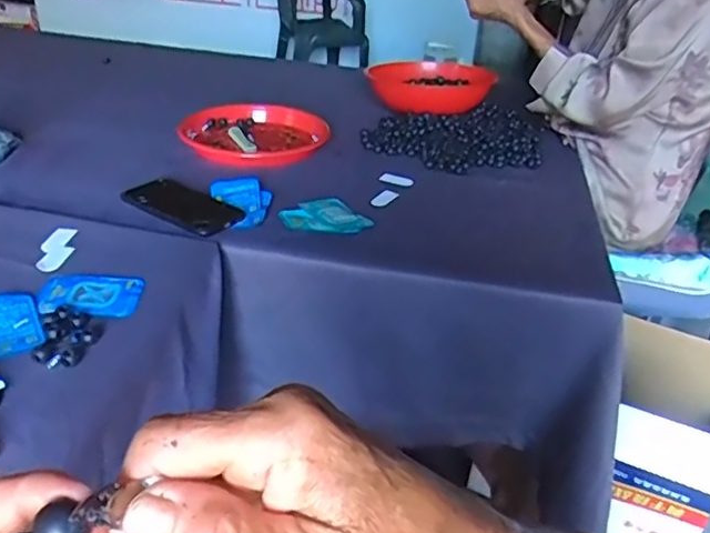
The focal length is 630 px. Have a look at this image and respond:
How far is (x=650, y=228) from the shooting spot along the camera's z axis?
1.077 metres

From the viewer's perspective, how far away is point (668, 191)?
1.045 m

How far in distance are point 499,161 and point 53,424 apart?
0.774 metres

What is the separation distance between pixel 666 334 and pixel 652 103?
37.4 cm

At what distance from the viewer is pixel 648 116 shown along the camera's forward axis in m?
1.024

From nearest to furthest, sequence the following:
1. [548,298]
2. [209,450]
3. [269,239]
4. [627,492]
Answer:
[209,450]
[548,298]
[269,239]
[627,492]

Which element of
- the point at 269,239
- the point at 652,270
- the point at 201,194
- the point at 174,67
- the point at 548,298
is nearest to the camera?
the point at 548,298

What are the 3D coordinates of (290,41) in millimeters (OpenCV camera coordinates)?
(-285, -988, 2774)

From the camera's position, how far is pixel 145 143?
1030 mm

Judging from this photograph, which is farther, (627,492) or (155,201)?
(627,492)

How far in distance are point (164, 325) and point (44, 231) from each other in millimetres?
215

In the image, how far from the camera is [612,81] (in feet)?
3.144

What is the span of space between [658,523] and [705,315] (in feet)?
1.341

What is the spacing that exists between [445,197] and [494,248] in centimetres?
13.4

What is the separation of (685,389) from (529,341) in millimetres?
512

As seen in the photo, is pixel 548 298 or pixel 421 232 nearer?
pixel 548 298

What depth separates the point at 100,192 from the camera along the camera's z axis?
88.5cm

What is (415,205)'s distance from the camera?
0.883 meters

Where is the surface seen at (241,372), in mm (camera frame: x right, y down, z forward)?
(-150, 140, 828)

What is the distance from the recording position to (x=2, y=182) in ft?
2.878

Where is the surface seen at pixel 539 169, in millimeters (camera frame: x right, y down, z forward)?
(300, -158, 1022)

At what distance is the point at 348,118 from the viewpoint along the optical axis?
1.197 metres

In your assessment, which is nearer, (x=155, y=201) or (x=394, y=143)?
(x=155, y=201)
